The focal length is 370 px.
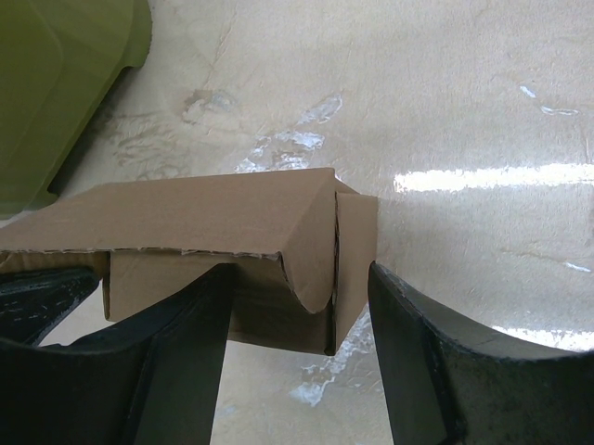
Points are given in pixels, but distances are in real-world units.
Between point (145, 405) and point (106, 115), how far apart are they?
0.949ft

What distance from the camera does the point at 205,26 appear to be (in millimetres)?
262

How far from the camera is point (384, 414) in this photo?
0.23 metres

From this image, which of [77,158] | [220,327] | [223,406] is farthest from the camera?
[77,158]

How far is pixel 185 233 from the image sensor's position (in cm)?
12.1

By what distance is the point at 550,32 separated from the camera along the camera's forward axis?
7.69 inches

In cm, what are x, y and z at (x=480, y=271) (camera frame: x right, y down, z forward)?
(10.1, 2.5, 20.9)

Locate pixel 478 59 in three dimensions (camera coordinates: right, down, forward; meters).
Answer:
(0.100, -0.096, 0.207)

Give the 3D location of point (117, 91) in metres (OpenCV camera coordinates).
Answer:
(-0.149, -0.109, 0.288)

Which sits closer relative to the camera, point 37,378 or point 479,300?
point 37,378

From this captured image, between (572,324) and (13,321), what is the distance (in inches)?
10.27

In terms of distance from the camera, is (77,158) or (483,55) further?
(77,158)

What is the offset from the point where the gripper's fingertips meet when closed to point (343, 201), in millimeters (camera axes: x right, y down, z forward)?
(18, -29, 3)

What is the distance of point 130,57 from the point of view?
26.4cm

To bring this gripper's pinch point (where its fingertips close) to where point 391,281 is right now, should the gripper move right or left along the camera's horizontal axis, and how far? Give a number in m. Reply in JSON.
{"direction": "right", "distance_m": 0.030}

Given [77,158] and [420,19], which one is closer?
[420,19]

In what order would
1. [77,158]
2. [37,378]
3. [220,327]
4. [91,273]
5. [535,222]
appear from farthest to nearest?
[77,158] → [535,222] → [91,273] → [220,327] → [37,378]

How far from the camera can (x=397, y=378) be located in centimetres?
10.4

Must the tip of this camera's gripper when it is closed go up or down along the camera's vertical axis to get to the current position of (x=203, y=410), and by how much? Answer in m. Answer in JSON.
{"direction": "down", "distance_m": 0.034}

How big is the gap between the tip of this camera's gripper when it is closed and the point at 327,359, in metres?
0.11

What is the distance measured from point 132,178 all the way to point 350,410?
0.765 ft

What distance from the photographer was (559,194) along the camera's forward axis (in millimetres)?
196

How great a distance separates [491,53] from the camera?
0.20 metres

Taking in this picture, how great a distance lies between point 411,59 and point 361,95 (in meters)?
0.04

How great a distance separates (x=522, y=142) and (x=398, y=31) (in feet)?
0.32

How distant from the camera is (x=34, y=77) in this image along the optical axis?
21.4 centimetres

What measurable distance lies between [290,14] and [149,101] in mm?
124
